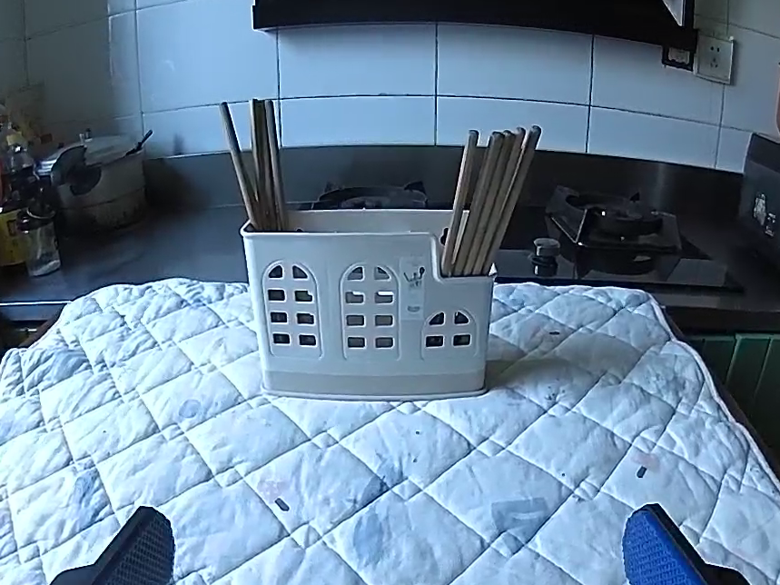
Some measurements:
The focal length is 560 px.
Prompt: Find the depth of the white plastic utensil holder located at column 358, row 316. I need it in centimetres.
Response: Approximately 43.6 centimetres

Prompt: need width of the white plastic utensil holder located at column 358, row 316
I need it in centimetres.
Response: Approximately 18.9 centimetres

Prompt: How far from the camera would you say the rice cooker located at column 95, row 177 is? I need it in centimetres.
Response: Approximately 93.9 centimetres

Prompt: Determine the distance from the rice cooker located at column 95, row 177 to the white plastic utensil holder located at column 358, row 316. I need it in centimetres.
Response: Approximately 80.9 centimetres

